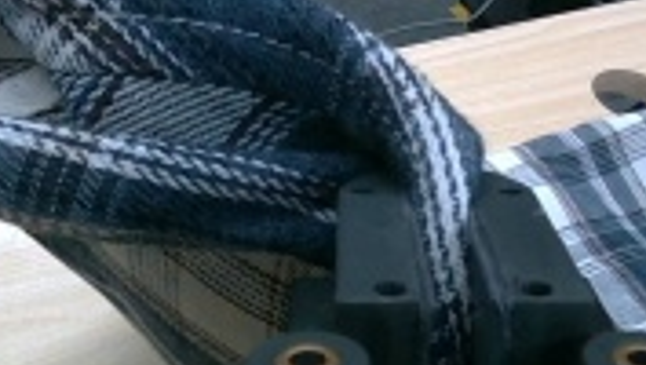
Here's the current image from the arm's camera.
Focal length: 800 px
From this vantage point, how far off is the bunched plaid cloth at pixel (147, 107)? A rough figure will do. -> 12 cm
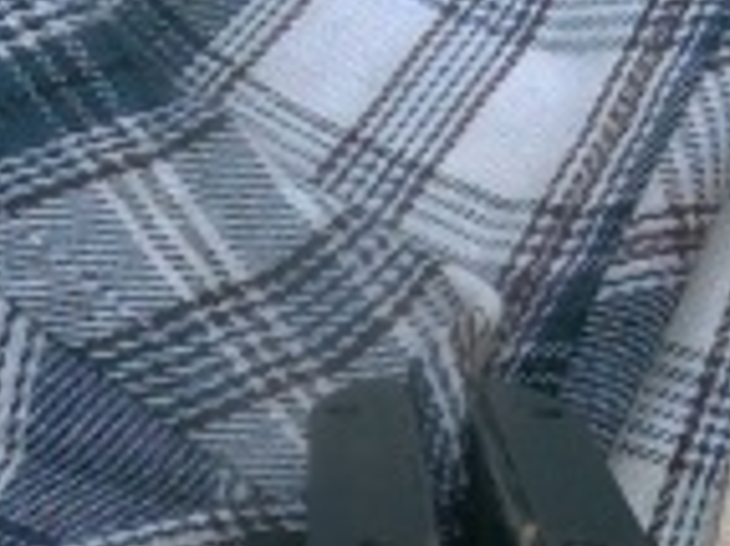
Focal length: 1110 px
From this vantage point, how far off is point (599, 400)? A rough figure will do. -> 11 cm
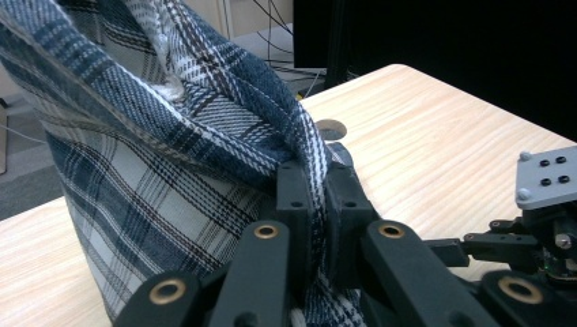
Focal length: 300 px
From this vantage point, how far off is point (515, 121)? A rough figure will do. -> 43 cm
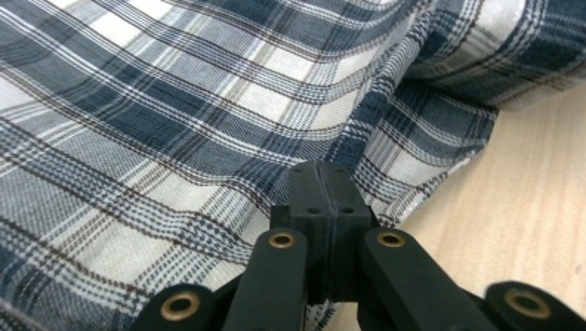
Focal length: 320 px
From this vantage point, how far off is point (472, 219)? A rough figure will do. -> 16 cm
